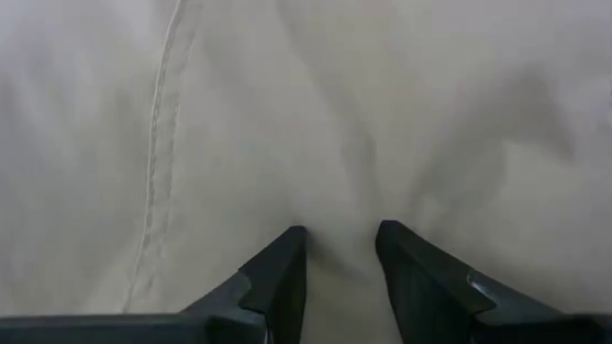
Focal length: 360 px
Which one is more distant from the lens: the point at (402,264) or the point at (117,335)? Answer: The point at (402,264)
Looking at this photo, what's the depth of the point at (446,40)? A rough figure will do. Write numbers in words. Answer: One hundred nine millimetres
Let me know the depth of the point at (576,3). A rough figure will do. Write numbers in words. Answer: One hundred one millimetres
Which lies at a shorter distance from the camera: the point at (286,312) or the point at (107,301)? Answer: The point at (286,312)
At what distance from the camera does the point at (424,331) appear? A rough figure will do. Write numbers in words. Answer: Seventy-five millimetres
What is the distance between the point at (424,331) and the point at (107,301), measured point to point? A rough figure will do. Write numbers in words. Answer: One hundred five millimetres
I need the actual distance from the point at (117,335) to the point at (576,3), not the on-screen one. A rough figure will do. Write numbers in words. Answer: One hundred thirty-four millimetres
